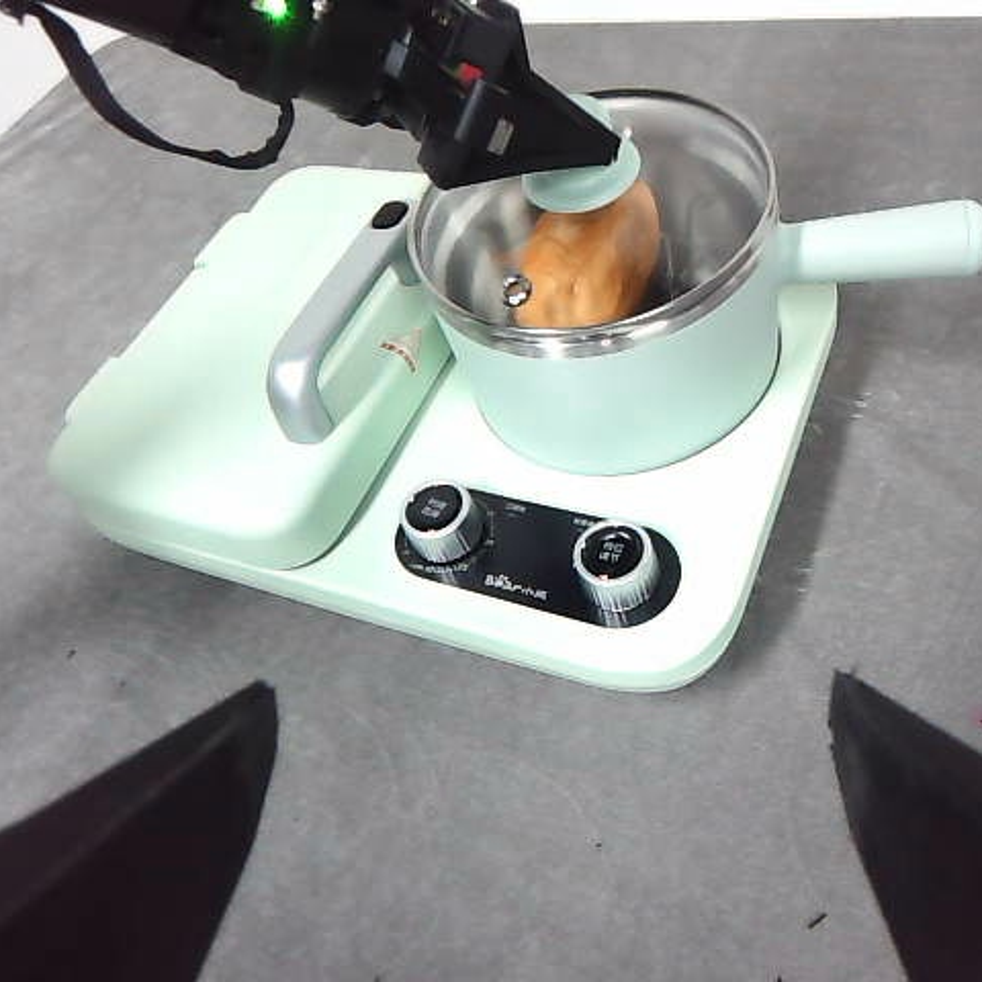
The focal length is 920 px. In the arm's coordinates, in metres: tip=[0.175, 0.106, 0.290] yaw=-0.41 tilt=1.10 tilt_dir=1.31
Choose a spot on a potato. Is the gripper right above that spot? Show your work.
Potato: pixel (588, 264)
Spot straight below the gripper: below the picture
Gap right in the picture ≈ -0.021 m
Gap up in the picture ≈ 0.268 m
Picture right, in the arm's axes = (cos(yaw), sin(yaw)) = (cos(-0.41), sin(-0.41)) = (0.917, -0.399)
Picture up, in the arm's axes = (-sin(yaw), cos(yaw)) = (0.399, 0.917)
Move = gap right × picture right + gap up × picture up = -0.021 × (0.917, -0.399) + 0.268 × (0.399, 0.917) = (0.088, 0.254) m
Goal = tip + move = (0.175, 0.106) + (0.088, 0.254) = (0.263, 0.360) m
Distance to move = √(0.088² + 0.254²) = 0.269 m
Lined up (within 0.02 m)? 0.269 ≥ 0.02, so no
